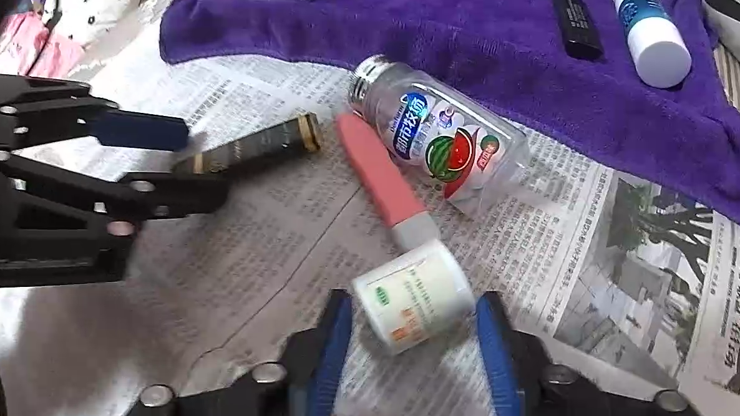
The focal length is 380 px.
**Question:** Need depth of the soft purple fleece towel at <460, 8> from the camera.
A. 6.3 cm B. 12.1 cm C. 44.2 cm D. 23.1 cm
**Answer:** D

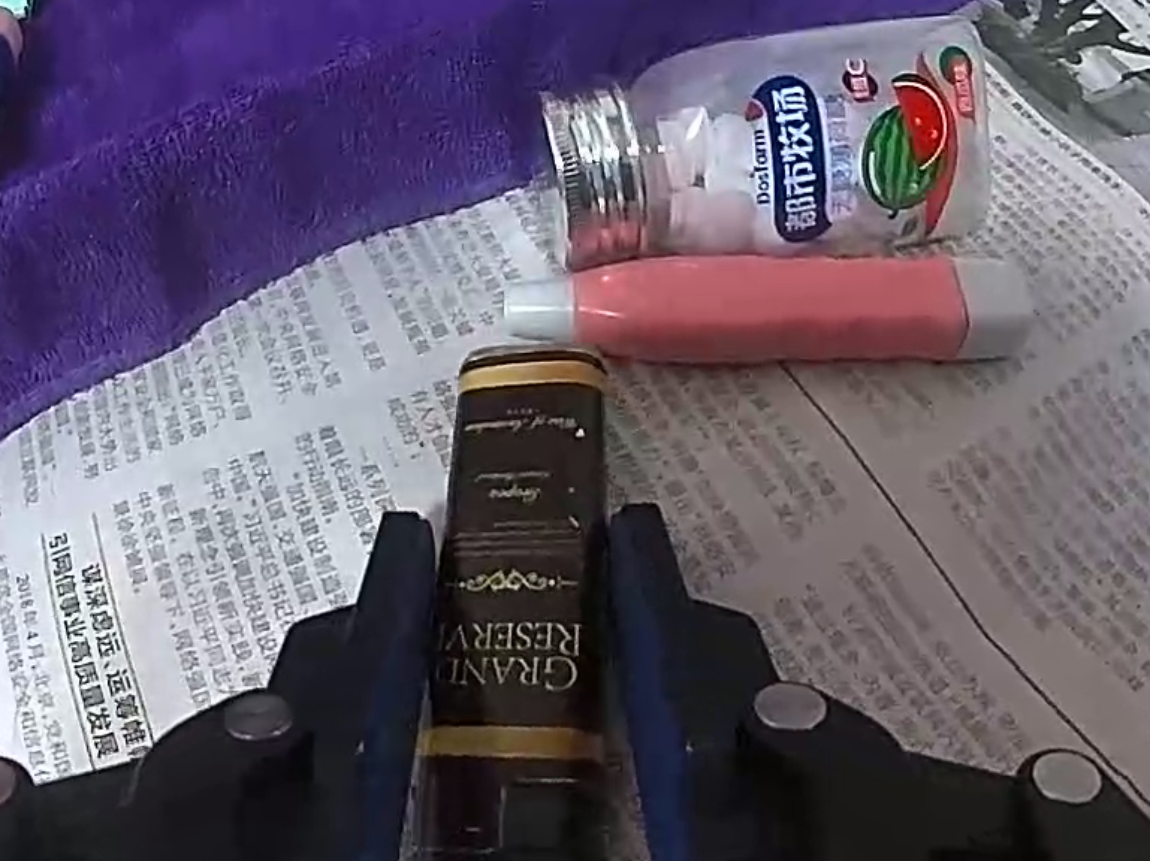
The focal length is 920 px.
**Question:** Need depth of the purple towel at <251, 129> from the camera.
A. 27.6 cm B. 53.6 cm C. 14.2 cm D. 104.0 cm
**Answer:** C

